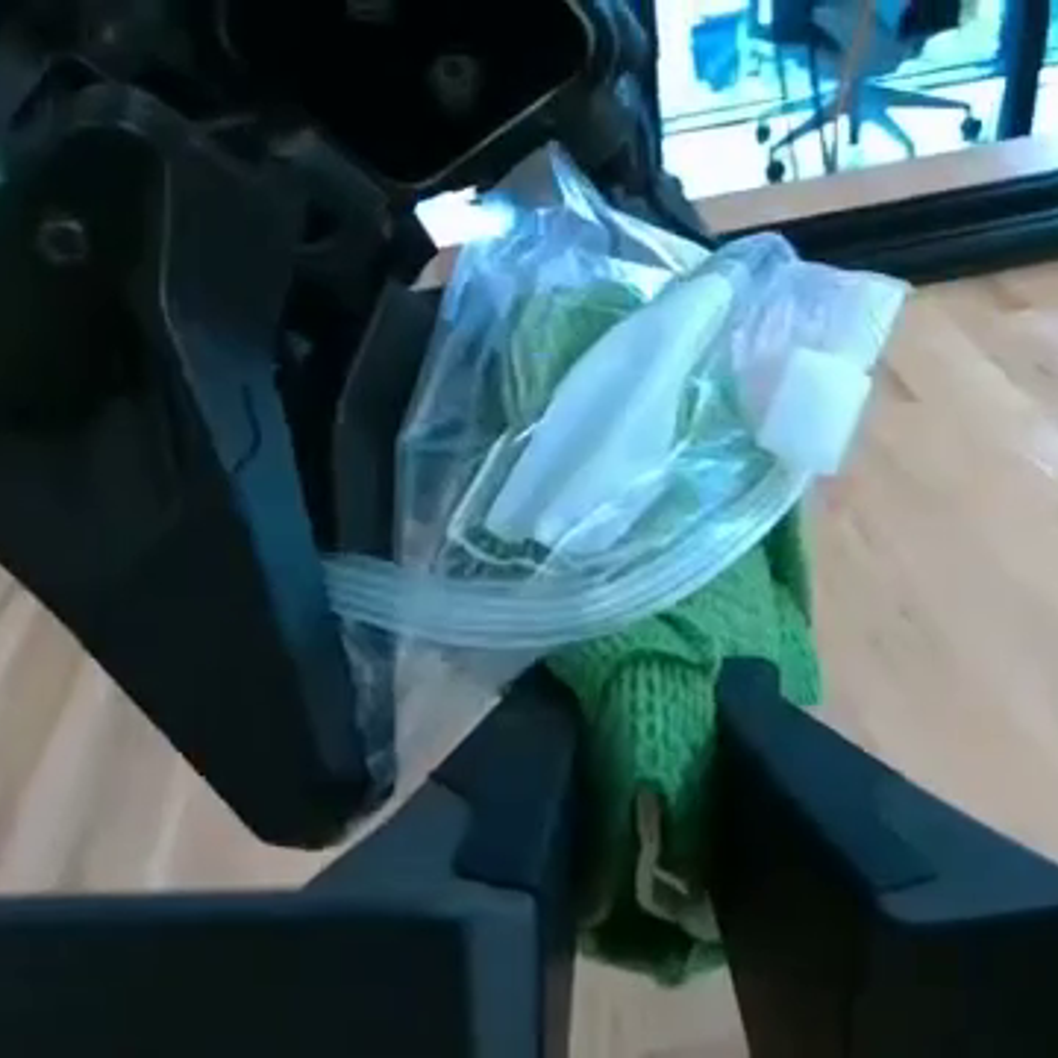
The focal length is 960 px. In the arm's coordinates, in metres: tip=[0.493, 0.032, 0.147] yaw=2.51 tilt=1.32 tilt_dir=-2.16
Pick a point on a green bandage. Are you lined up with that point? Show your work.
Green bandage: at (697, 692)
Spot straight below the gripper: (642, 694)
Gap right in the picture ≈ 0.004 m
Gap up in the picture ≈ -0.013 m
Picture right, in the arm's axes = (cos(yaw), sin(yaw)) = (cos(2.51), sin(2.51)) = (-0.807, 0.590)
Picture up, in the arm's axes = (-sin(yaw), cos(yaw)) = (-0.590, -0.807)
Move = gap right × picture right + gap up × picture up = 0.004 × (-0.807, 0.590) + (-0.013) × (-0.590, -0.807) = (0.004, 0.013) m
Goal = tip + move = (0.493, 0.032) + (0.004, 0.013) = (0.497, 0.045) m
Distance to move = √(0.004² + 0.013²) = 0.014 m
Lined up (within 0.02 m)? 0.014 < 0.02, so yes
